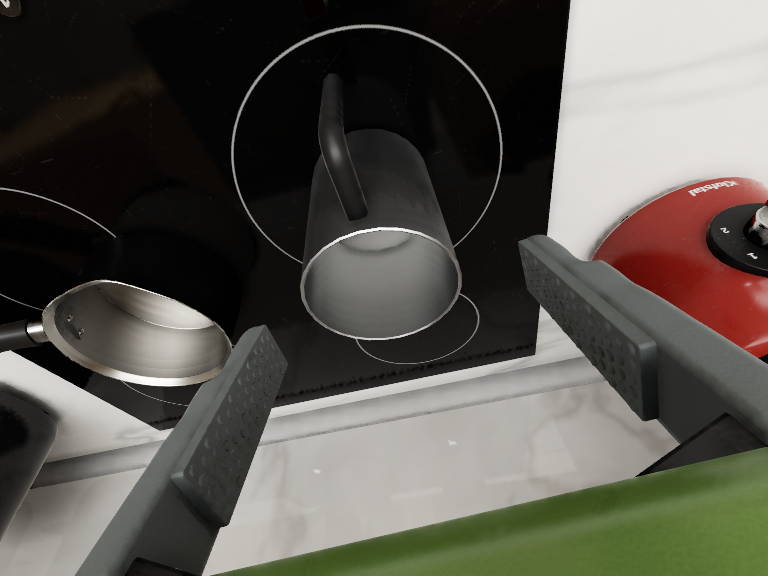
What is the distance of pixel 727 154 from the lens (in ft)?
0.992

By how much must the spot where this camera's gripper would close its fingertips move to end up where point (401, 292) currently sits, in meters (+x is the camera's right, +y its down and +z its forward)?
(0.009, -0.005, 0.115)

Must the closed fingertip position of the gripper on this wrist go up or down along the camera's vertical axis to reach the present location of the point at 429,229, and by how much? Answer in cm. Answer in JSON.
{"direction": "up", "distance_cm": 3.8}

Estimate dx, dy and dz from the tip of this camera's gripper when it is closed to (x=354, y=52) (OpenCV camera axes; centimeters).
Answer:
(-2.2, -15.4, 7.7)

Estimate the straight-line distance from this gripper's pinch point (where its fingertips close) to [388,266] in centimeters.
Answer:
14.0

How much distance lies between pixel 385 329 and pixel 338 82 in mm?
150

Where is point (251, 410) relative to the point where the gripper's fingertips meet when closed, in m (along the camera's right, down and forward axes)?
(-0.048, 0.033, -0.027)

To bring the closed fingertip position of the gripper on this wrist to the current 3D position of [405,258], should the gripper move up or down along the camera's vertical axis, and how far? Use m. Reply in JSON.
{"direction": "up", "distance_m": 0.031}

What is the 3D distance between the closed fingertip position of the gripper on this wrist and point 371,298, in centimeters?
11.6

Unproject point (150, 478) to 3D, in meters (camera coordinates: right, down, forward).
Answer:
(-0.056, 0.046, 0.087)

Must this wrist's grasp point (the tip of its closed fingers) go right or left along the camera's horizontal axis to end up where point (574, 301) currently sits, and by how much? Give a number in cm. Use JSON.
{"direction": "right", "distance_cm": 4.8}

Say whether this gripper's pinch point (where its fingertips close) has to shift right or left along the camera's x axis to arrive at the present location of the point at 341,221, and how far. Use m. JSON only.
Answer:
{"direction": "left", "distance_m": 0.026}

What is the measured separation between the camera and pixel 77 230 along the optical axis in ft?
0.975

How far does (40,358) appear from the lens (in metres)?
0.415

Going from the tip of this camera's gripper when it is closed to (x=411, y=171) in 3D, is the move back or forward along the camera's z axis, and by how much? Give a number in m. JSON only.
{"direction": "forward", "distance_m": 0.078}

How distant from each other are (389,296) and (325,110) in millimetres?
134

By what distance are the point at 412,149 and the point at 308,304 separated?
0.134 m

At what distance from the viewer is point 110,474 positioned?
58.0cm

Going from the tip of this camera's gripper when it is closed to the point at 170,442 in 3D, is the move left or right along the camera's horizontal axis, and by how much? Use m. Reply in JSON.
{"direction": "left", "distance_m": 0.062}

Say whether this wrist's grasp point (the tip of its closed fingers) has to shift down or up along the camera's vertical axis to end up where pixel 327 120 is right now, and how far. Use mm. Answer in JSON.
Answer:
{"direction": "up", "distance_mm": 81}
